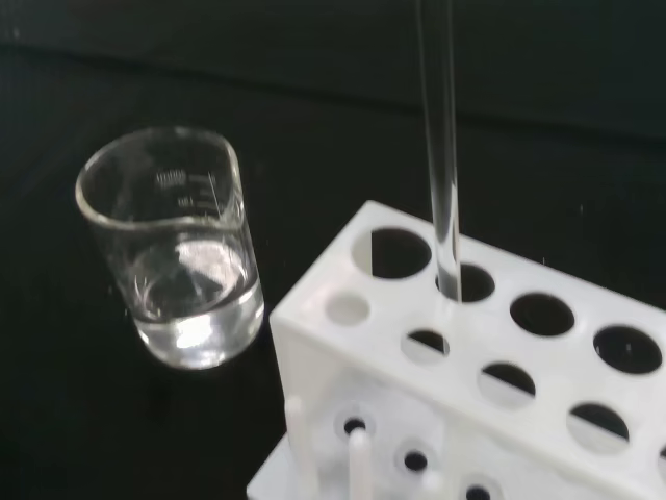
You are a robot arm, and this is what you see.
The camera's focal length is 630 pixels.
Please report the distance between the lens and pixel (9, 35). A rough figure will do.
About 57 cm.
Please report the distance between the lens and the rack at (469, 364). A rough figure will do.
About 21 cm.
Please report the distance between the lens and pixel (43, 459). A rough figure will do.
About 29 cm.
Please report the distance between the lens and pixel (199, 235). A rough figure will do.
About 26 cm.
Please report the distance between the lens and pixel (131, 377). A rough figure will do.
About 32 cm.
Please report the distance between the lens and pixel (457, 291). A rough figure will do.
About 22 cm.
